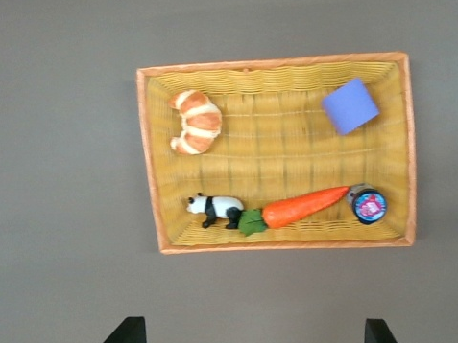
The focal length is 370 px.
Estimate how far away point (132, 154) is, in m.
0.63
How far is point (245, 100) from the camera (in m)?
0.60
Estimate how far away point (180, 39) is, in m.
0.60
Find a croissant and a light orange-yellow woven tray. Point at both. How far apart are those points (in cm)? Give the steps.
Croissant: pixel (202, 117), depth ~ 56.1 cm
Light orange-yellow woven tray: pixel (278, 148), depth ~ 61.0 cm
Difference across the image ~ 12.3 cm
Depth difference = 61.0 - 56.1 = 4.9 cm
Distance = sqrt(difference across the image**2 + depth difference**2) = sqrt(12.3**2 + 4.9**2) = 13.2 cm
